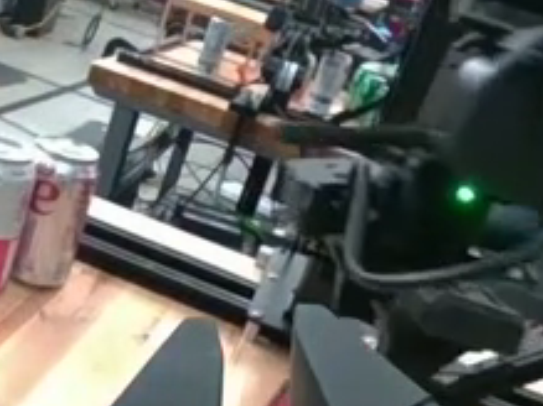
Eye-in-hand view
distance point (204, 85) to point (405, 300) (cm): 158.2
est. distance point (298, 70) to point (402, 246) (cm): 137.4
distance between point (8, 295) and point (63, 167) (cm): 12.0
farther from camera (point (405, 300) vs point (63, 167)): point (63, 167)
